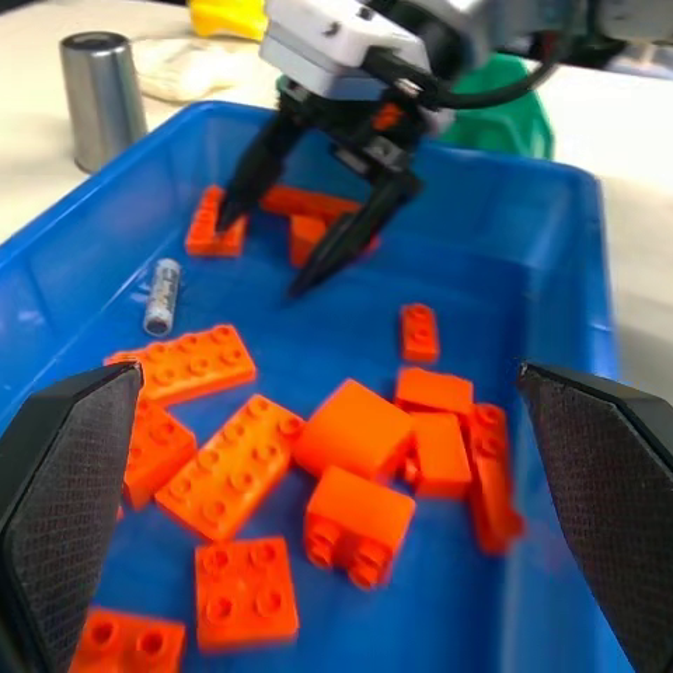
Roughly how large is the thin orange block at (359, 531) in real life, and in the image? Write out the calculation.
Real size ≈ 3.0 cm
Endpoints: (307, 510), (399, 548)
Size in pixels = √((399 - 307)² + (548 - 510)²) = 100 px
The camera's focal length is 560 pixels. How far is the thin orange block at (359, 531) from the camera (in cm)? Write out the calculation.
Distance = focal length · real size / size in pixels = 560 · 3.0 / 100 = 16.8 cm
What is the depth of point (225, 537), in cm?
19.0
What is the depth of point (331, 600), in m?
0.181
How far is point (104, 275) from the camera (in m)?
0.274
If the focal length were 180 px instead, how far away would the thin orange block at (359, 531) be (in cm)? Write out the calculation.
Distance = focal length · real size / size in pixels = 180 · 3.0 / 100 = 5.4 cm
